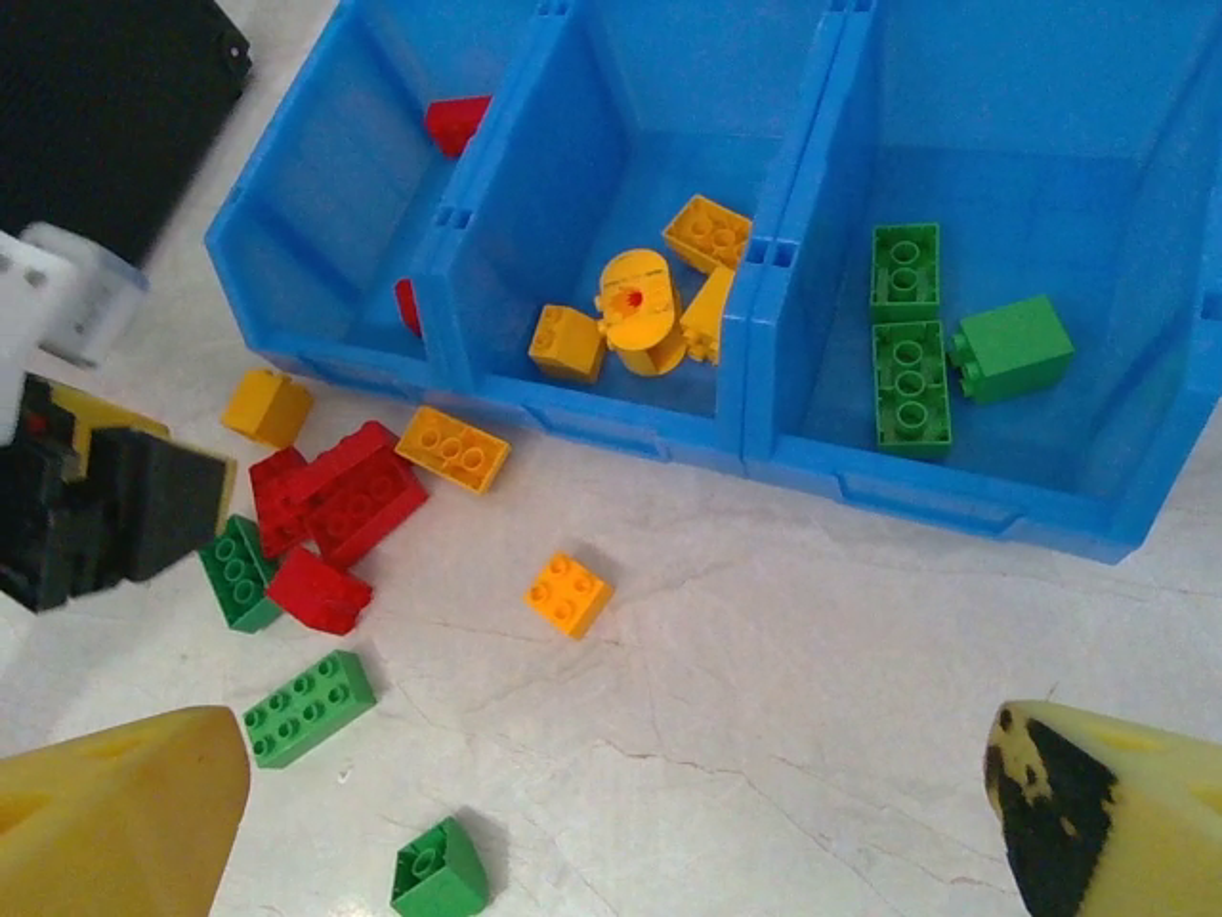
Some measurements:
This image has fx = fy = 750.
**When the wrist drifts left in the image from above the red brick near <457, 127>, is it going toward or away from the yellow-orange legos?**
away from

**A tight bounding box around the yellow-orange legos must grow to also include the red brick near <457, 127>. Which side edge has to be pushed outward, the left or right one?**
left

